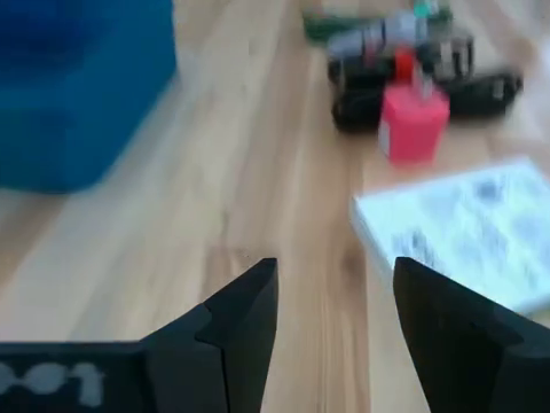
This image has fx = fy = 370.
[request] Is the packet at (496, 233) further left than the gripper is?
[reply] No
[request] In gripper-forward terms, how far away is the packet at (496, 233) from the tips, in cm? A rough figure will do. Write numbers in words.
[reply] Eight centimetres
